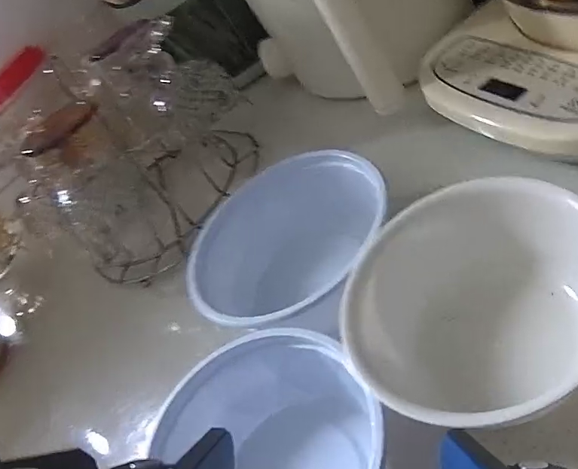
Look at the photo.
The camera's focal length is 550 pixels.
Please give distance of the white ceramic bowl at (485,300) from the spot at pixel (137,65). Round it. 29 cm
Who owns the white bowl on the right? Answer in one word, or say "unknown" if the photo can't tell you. Unknown
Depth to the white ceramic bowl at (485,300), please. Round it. 26 cm
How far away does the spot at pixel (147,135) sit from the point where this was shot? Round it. 37 cm
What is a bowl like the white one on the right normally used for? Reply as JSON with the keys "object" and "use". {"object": "white bowl", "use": "holding or serving food"}
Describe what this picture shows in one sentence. Three empty bowls or tubs sit on a pale countertop, with a wire rack of glassware on the left and light-coloured kitchen items at the back.
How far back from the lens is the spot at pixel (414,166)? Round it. 35 cm
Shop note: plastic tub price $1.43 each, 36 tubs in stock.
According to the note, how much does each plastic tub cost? Each plastic tub costs $1.43.
